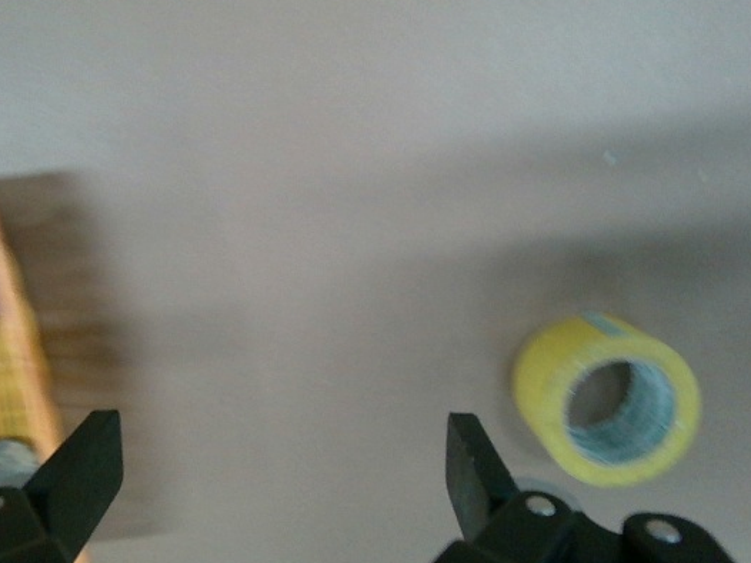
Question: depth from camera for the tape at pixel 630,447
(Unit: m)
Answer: 0.380

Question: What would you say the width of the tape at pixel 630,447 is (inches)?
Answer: 4.0

